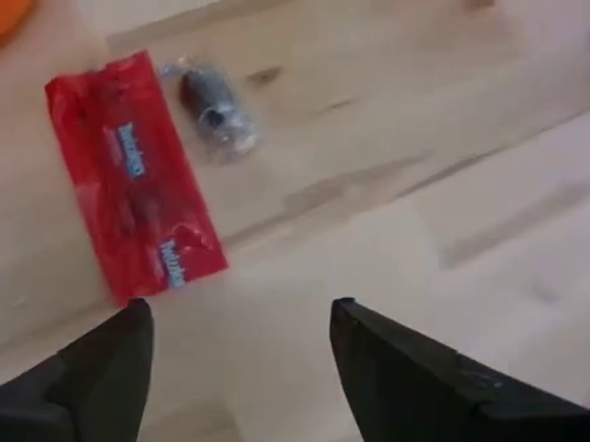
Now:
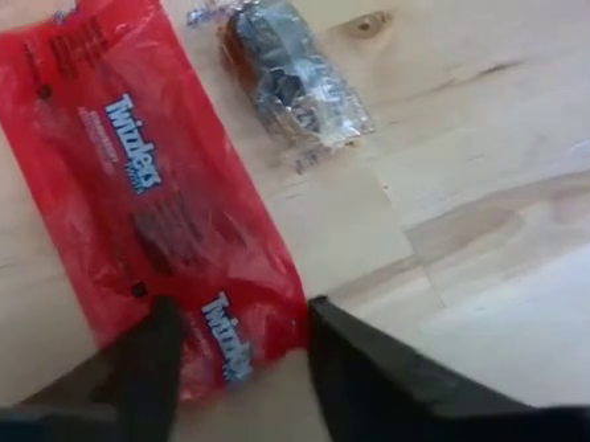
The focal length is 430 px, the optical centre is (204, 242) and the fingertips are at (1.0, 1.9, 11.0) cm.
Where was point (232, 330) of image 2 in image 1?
[176, 261]
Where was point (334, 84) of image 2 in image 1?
[241, 117]
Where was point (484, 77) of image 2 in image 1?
[331, 110]
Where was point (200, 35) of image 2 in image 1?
[167, 83]
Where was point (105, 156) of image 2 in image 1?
[115, 156]
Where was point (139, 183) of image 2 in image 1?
[132, 173]
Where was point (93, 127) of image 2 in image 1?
[110, 139]
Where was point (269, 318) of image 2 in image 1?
[197, 255]
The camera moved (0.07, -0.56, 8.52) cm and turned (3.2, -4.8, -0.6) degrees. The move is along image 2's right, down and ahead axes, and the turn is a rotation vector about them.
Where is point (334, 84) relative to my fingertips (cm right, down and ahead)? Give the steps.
In image 1: (241, 117)
Lens distortion: small
With the camera's turn undone = (241, 117) rotated by (-3.2, 4.8, 0.6) degrees = (278, 142)
Parallax in y = 142 - 84 = 58 px
Pixels from centre = 142 - 242 = -100 px
Depth = (focal length × move down - pixels from centre × move ahead) / parallax = (430 × (-0.56) - (-100) × 8.52) / 58 = (-240.8 - (-852)) / 58 = 611.2 / 58 = 10.5 cm
Right of the camera = (x - centre x) × depth / focal length = (334 - 204) × 10.5 / 430 = 3.2 cm
Down from the camera = (y - centre y) × depth / focal length = (84 - 242) × 10.5 / 430 = -3.9 cm
From the fingertips = (right, down, depth) - fingertips = (3.2, -3.9, 10.5) - (1.0, 1.9, 11.0) = (2.2, -5.8, -0.5) cm
Is that point where the fingertips would close? no
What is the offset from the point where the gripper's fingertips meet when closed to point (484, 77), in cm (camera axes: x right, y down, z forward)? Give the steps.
In image 1: (331, 110)
Lens distortion: small
With the camera's turn undone = (331, 110) rotated by (-3.2, 4.8, 0.6) degrees = (370, 134)
Parallax in x = 370 - 484 = -114 px
Pixels from centre = 370 - 204 = 166 px
Depth = (focal length × move right - pixels from centre × move ahead) / parallax = (430 × 0.07 - 166 × 8.52) / (-114) = (30.1 - 1414.32) / (-114) = -1384.22 / (-114) = 12.1 cm
Right of the camera = (x - centre x) × depth / focal length = (484 - 204) × 12.1 / 430 = 7.9 cm
Down from the camera = (y - centre y) × depth / focal length = (77 - 242) × 12.1 / 430 = -4.6 cm
From the fingertips = (right, down, depth) - fingertips = (7.9, -4.6, 12.1) - (1.0, 1.9, 11.0) = (6.9, -6.5, 1.1) cm
Is that point where the fingertips would close? no
